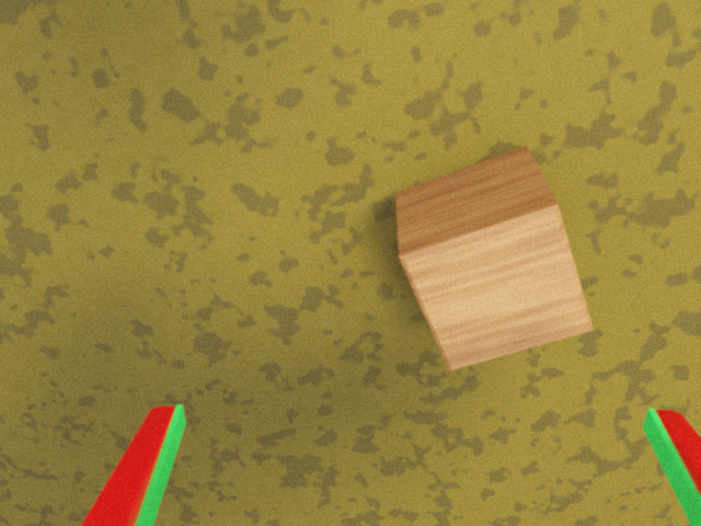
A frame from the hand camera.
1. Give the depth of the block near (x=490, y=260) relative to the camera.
16.3 cm.
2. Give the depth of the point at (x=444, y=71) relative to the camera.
18.0 cm.
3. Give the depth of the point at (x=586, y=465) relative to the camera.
25.9 cm.
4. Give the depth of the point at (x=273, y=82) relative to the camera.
18.3 cm.
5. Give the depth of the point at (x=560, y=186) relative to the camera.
19.6 cm.
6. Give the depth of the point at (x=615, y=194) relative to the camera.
19.7 cm.
